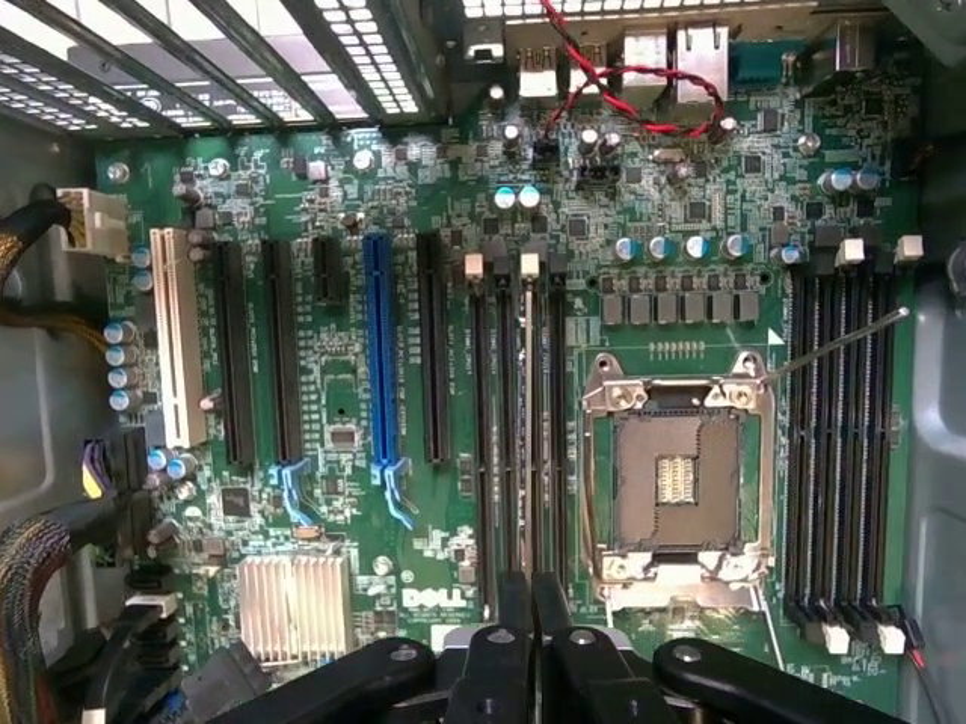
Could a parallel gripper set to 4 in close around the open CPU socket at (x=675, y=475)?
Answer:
Yes.
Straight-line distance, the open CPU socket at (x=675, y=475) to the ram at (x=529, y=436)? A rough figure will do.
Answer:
Close to 6 cm.
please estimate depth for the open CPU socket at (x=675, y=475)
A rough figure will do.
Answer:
I'd say 24 cm.
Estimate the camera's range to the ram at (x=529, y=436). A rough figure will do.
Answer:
Looks like 24 cm.
